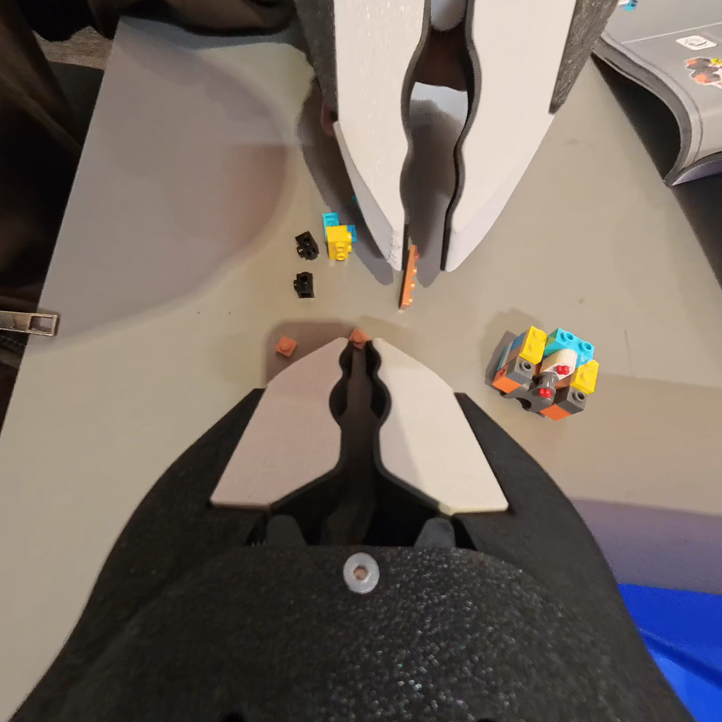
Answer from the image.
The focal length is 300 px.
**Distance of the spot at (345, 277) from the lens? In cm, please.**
Depth: 15.6 centimetres.

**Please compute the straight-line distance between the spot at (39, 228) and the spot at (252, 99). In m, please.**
roughly 0.135 metres

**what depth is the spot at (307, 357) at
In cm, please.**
The depth is 11.1 centimetres.

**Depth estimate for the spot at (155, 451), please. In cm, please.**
It's about 13.5 centimetres away.

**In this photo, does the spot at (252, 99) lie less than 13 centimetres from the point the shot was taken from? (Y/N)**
N

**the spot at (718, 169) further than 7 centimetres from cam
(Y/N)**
Y

